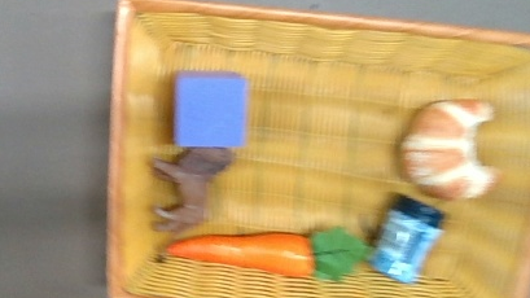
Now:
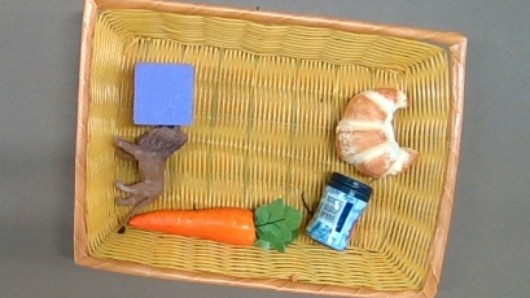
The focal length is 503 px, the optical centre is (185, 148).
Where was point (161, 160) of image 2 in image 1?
[204, 182]
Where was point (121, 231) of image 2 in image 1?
[159, 260]
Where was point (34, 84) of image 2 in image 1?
[59, 96]
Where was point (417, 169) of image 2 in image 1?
[500, 191]
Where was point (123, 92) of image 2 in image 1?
[162, 105]
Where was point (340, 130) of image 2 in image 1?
[409, 147]
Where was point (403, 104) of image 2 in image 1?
[487, 117]
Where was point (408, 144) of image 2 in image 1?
[490, 162]
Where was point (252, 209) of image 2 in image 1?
[305, 234]
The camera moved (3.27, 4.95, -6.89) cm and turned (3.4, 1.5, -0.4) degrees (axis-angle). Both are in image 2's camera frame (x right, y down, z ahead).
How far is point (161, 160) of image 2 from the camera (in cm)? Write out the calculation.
Same point in image 1: (204, 182)
Lens distortion: small
Without the rotation = (204, 182) rotated by (-3.4, -1.5, 0.4) degrees = (191, 212)
Parallax in y = 212 - 160 = 52 px
Pixels from centre = 212 - 148 = 64 px
Depth = (focal length * move down - pixels from centre * move ahead) / parallax = (503 * 4.95 - 64 * (-6.89)) / 52 = (2489.85 - (-440.96)) / 52 = 2930.81 / 52 = 56.4 cm
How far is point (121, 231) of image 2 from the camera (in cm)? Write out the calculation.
Same point in image 1: (159, 260)
Lens distortion: small
Without the rotation = (159, 260) rotated by (-3.4, -1.5, 0.4) degrees = (144, 292)
Parallax in y = 292 - 231 = 61 px
Pixels from centre = 292 - 148 = 144 px
Depth = (focal length * move down - pixels from centre * move ahead) / parallax = (503 * 4.95 - 144 * (-6.89)) / 61 = (2489.85 - (-992.16)) / 61 = 3482.01 / 61 = 57.1 cm
